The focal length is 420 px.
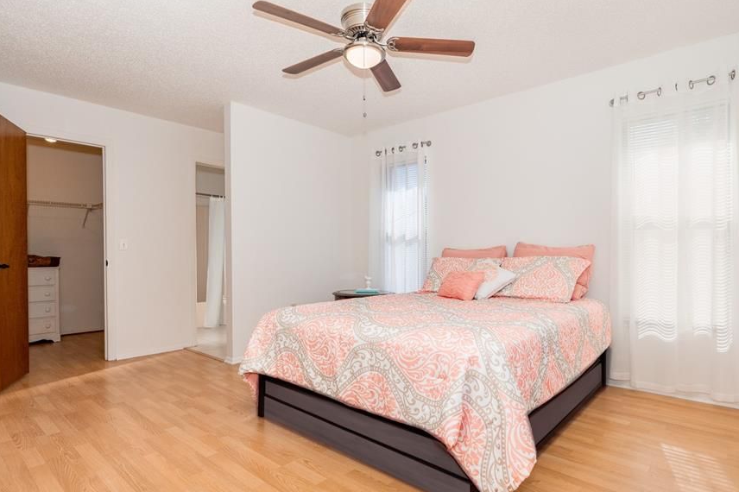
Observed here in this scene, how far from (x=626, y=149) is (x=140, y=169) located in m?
4.58

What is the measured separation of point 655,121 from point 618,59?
559 millimetres

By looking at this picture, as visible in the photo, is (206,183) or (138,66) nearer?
(138,66)

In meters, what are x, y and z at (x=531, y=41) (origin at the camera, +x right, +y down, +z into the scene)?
(1.12, -1.40, 2.84)

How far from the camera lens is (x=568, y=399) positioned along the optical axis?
233 cm

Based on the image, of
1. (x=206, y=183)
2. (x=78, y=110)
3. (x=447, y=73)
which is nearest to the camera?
(x=447, y=73)

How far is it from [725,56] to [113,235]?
5324 millimetres

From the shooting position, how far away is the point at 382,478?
189 cm

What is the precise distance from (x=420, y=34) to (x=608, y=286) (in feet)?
7.70

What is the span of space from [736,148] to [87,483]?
4084mm

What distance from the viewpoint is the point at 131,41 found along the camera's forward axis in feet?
9.74

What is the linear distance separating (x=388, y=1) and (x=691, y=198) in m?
2.42

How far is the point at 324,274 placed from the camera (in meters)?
4.96

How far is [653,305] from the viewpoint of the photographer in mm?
2898

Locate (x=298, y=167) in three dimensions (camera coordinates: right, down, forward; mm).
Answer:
(-779, -870, 4710)

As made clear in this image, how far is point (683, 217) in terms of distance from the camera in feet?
9.02

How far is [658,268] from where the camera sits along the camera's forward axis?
288 cm

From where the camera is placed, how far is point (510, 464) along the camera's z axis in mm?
1446

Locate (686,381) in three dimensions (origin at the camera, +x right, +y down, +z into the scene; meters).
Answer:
(2.22, 0.95, 2.74)

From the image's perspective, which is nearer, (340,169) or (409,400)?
(409,400)

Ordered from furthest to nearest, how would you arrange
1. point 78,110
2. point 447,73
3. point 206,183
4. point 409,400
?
point 206,183
point 78,110
point 447,73
point 409,400

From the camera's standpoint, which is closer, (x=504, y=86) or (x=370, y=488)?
(x=370, y=488)

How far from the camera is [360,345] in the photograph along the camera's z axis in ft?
6.62
